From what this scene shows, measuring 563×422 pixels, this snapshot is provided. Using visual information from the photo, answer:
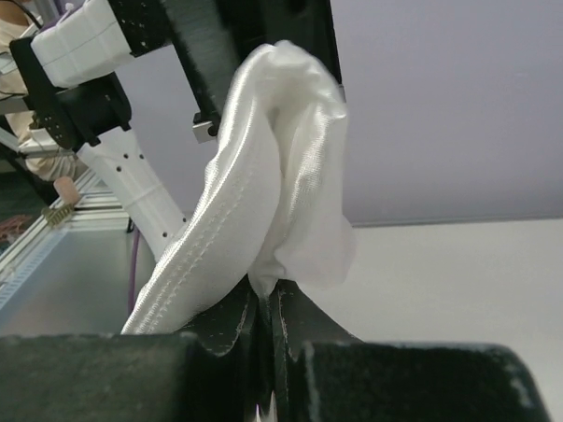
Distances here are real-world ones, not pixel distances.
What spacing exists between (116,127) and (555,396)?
62.3 cm

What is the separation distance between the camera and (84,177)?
3.539 feet

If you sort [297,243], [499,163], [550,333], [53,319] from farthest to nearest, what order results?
1. [499,163]
2. [53,319]
3. [550,333]
4. [297,243]

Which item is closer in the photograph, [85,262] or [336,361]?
[336,361]

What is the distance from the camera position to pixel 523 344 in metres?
0.490

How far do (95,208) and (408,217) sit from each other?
0.771 meters

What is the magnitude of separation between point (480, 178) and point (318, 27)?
69.3 centimetres

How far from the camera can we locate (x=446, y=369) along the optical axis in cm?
3.2

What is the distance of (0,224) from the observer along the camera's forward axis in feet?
8.295

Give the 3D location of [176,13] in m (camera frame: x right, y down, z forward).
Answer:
(-0.041, -0.076, 0.141)

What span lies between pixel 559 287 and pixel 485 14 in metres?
0.435

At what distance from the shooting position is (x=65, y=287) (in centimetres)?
71.1

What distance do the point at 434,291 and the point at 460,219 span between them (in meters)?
0.255

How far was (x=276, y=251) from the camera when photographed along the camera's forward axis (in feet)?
0.361

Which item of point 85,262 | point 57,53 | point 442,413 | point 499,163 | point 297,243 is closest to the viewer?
point 442,413

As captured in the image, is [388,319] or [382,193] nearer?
[388,319]

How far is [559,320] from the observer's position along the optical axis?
512 mm

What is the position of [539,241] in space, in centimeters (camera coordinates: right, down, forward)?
(45.0, 5.3, 63.9)

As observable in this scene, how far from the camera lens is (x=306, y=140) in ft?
0.348

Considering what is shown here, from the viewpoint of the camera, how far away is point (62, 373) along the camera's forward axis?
31 millimetres

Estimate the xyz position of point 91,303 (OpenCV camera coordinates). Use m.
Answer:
(-0.350, 0.172, 0.663)

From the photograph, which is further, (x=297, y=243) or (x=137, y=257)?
(x=137, y=257)

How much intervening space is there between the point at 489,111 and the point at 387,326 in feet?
1.393
